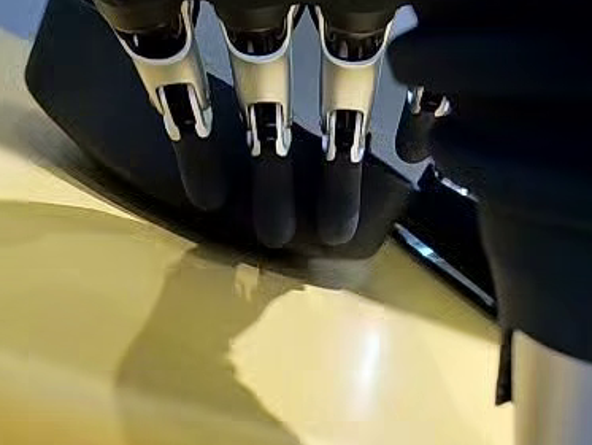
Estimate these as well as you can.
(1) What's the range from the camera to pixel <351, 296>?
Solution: 20.4 cm.
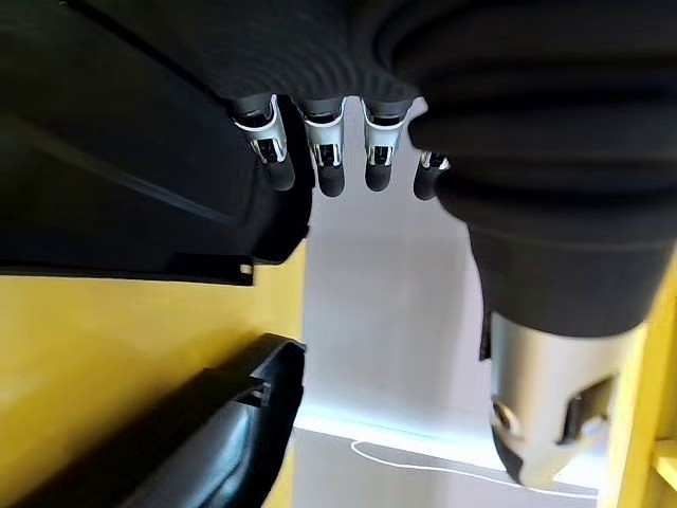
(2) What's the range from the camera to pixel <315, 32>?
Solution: 6.2 cm.
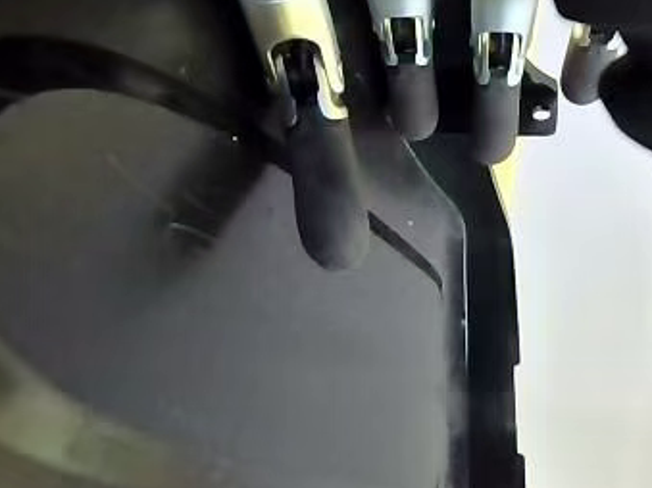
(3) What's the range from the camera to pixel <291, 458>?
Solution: 14.4 cm.
